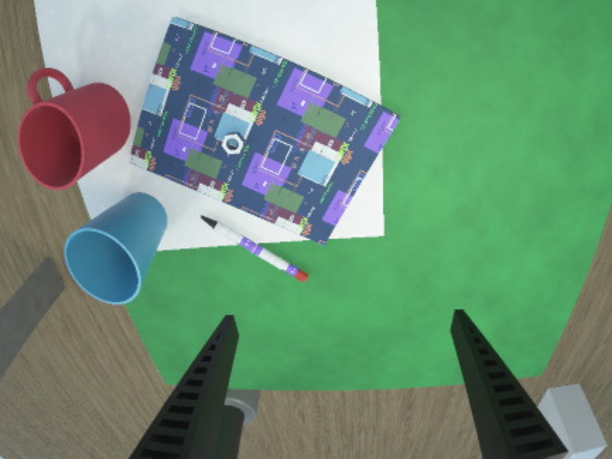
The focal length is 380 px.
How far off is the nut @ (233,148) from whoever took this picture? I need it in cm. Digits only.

36.4

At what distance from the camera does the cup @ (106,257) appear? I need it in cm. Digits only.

39.0

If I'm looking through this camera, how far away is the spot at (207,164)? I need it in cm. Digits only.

37.9

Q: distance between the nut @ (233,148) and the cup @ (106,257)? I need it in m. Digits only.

0.192

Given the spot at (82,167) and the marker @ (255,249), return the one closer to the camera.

spot at (82,167)

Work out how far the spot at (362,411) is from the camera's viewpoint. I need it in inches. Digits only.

66.1

